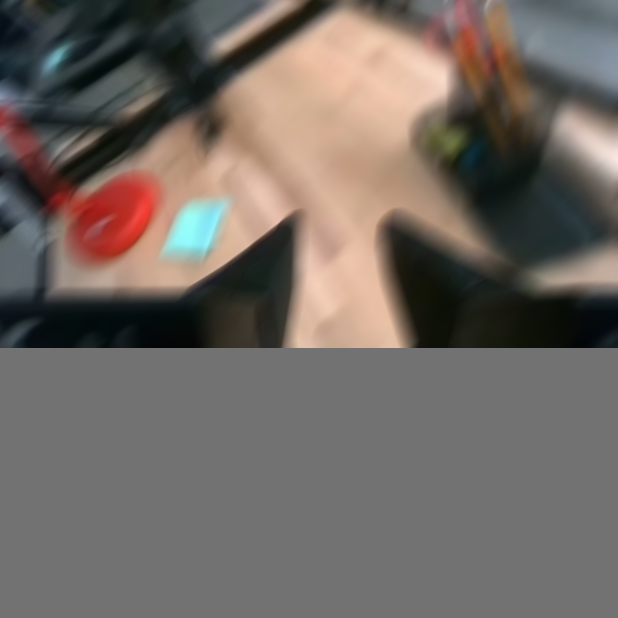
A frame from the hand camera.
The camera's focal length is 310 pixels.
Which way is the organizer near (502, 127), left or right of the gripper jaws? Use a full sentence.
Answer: To reach the organizer near (502, 127), the hand has to go right.
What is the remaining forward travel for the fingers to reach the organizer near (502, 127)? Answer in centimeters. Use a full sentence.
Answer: The forward distance from the fingertips along the approach axis to the organizer near (502, 127) is 23.1 centimeters.
